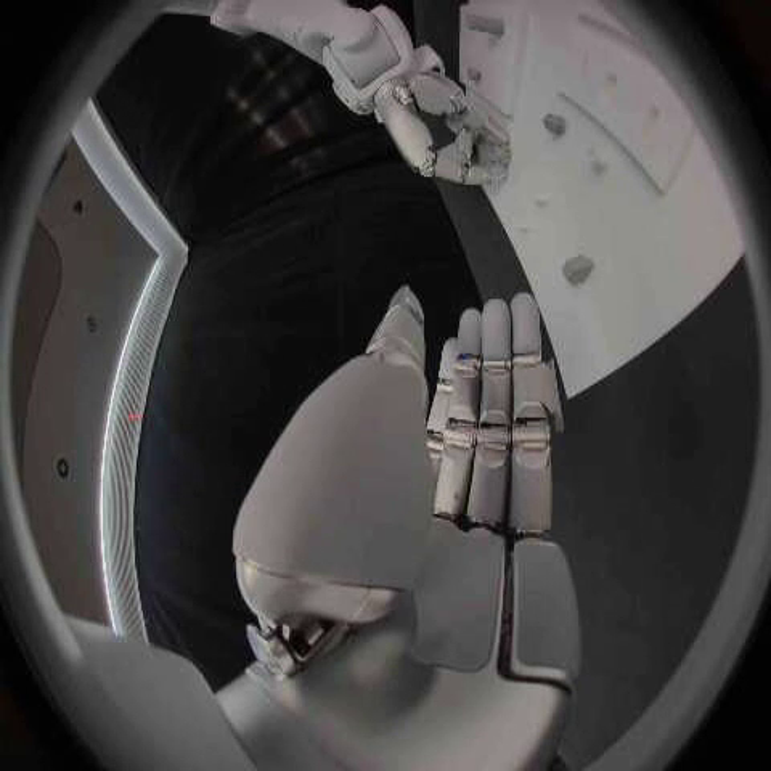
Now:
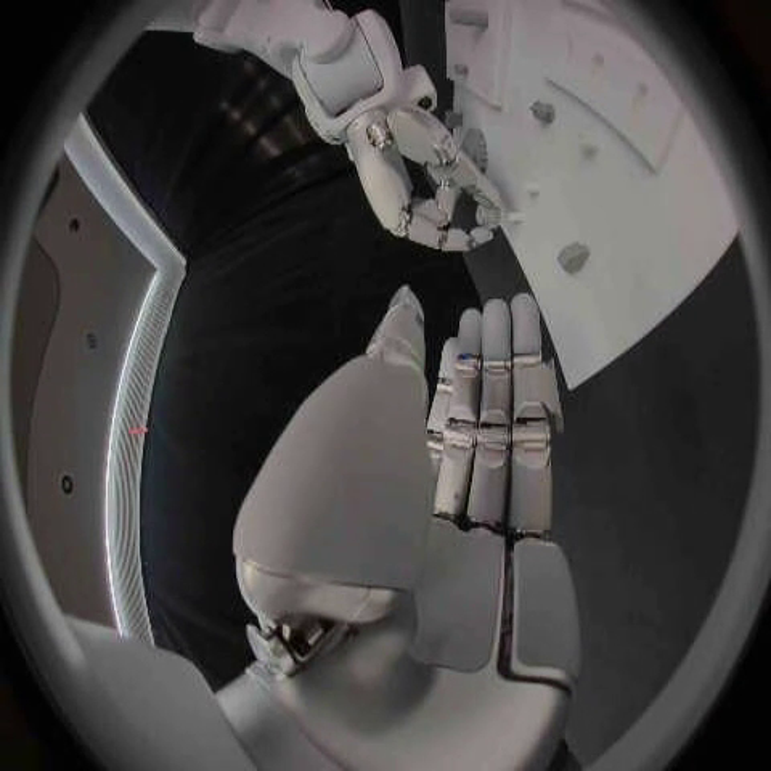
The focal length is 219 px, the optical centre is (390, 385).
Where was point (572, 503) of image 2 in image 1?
[565, 451]
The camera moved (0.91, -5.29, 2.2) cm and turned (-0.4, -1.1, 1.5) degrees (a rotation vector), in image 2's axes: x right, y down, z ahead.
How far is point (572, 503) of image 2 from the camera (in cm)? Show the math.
In image 1: (565, 451)
Lens distortion: too large to triangulate
Depth by eye ≈ 18.9 cm
